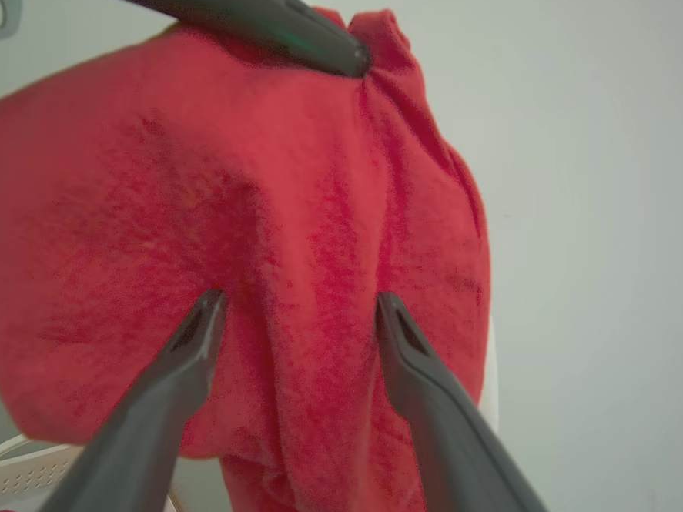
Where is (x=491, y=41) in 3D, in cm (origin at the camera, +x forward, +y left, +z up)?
(64.0, -23.9, 34.5)

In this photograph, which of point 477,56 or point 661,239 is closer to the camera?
point 661,239

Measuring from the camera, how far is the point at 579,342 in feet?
1.78

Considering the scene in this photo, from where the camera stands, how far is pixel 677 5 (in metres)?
0.50

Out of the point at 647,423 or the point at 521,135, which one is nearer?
the point at 647,423

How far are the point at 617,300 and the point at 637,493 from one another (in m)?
0.25

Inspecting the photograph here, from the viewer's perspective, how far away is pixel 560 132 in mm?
577

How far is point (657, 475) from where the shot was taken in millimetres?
479

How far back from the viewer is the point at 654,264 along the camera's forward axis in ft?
1.65

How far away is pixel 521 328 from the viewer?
0.59 meters

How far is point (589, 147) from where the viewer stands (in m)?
0.56

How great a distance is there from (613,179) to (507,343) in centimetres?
26.8

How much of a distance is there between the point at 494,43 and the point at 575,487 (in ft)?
2.23

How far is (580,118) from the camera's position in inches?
22.17

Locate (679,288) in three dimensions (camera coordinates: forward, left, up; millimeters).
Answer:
(487, -418, -40)

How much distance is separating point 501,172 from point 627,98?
17.7 centimetres

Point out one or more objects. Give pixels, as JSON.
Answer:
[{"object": "basket", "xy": [17, 473]}]
